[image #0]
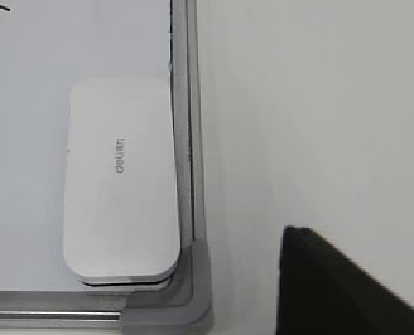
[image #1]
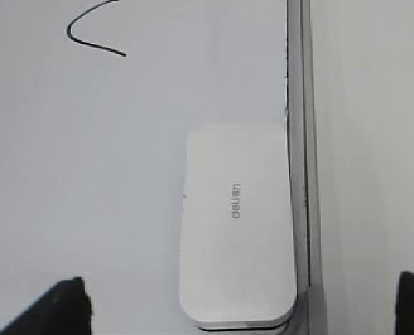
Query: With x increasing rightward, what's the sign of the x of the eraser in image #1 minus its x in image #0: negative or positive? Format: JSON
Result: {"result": "positive"}
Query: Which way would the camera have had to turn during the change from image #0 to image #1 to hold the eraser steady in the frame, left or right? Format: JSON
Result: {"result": "right"}
